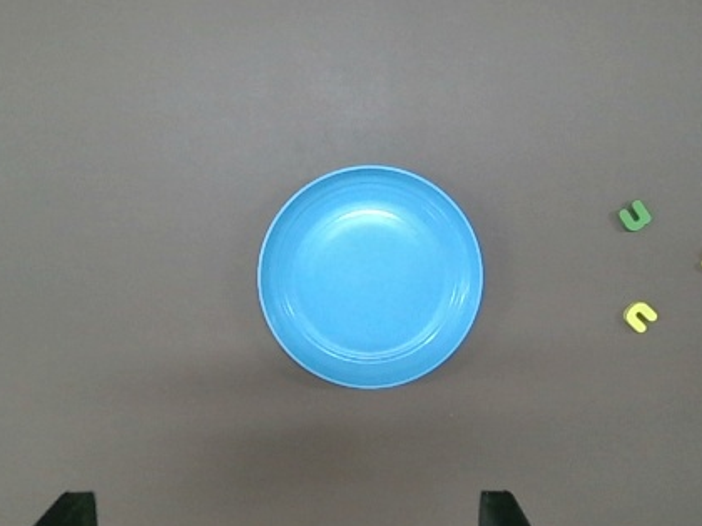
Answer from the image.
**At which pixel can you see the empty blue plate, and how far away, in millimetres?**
column 371, row 276, 588 mm

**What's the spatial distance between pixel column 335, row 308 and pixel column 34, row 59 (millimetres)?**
352 mm.

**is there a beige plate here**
No.

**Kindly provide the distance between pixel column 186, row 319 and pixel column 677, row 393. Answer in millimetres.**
462 mm.

